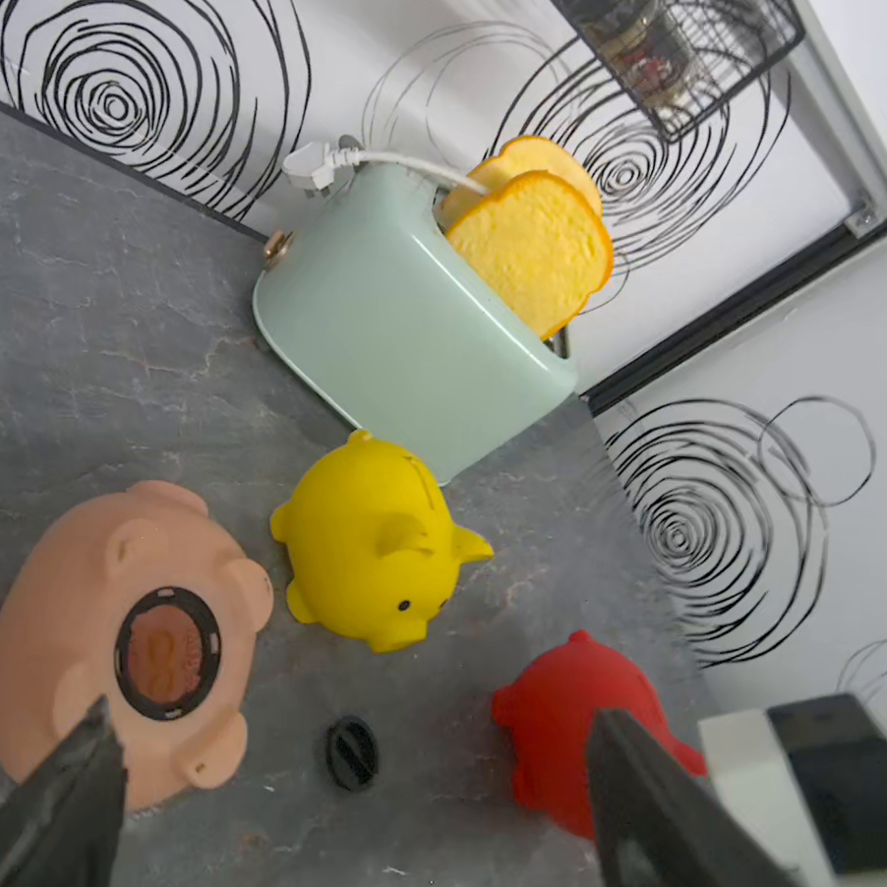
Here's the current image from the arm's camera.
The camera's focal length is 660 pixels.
Q1. Should someone behind the camera, looking the same way, grab the red piggy bank at x=584, y=680 with their left or right hand if they want to reach across their body?
A1. Left

Q2. If they were exactly equal in size, which would fill less of the frame: the pale pink piggy bank at x=138, y=606 or the yellow piggy bank at x=368, y=532?
A2. The yellow piggy bank

Q3. Imagine a barrier running down the right edge of the frame. Which would be nearer to it sideways, the yellow piggy bank at x=368, y=532 or the pale pink piggy bank at x=138, y=606?
A3. The yellow piggy bank

Q4. A cursor meant for the red piggy bank at x=584, y=680 was placed on the pale pink piggy bank at x=138, y=606 by mistake. Which direction, as seen in this photo, corrects it: right or left?
A4. Right

Q5. Which of the yellow piggy bank at x=368, y=532 or the red piggy bank at x=584, y=680 leaves more empty space between itself and the top of the image?
A5. The red piggy bank

